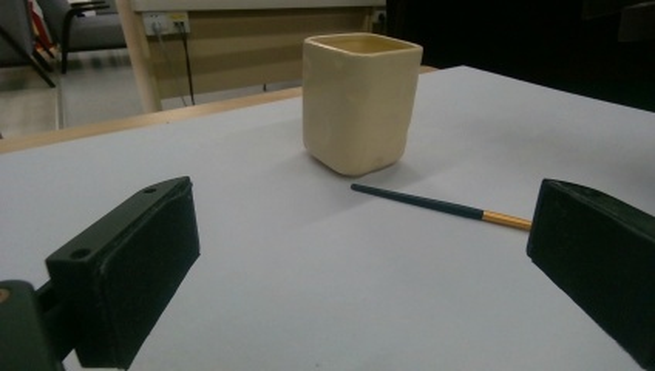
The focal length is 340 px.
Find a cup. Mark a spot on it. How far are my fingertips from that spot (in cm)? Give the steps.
Where the fingertips would meet: pixel (357, 191), depth ≈ 11.2 cm
Cup: pixel (360, 65), depth ≈ 25.2 cm
Forward = object depth - fingertip depth = 25.2 - 11.2 = 14.0 cm
Right of the fingertips ≈ 1.5 cm
Down from the fingertips ≈ -9.2 cm
Straight-line distance = sqrt(forward^2 + right^2 + down^2) = sqrt(14.0^2 + 1.5^2 + (-9.2)^2) = 16.8 cm
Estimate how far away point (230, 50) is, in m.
1.570
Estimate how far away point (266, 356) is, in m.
0.170
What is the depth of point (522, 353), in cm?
17.6
